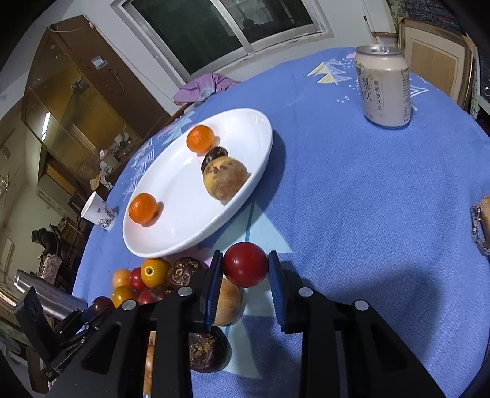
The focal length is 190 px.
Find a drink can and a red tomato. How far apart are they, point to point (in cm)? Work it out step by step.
Drink can: at (392, 111), depth ≈ 13.5 cm
Red tomato: at (245, 264), depth ≈ 11.3 cm
Offset in the image plane ≈ 20.7 cm
Depth offset = 13.5 − 11.3 = 2.2 cm
Straight-line distance = √(offset in the image plane² + depth offset²) = √(20.7² + 2.2²) = 20.8 cm
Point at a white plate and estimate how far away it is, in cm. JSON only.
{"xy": [193, 214], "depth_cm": 21.9}
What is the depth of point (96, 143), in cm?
137.5
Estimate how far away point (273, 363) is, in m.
0.098
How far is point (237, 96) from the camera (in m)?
0.402
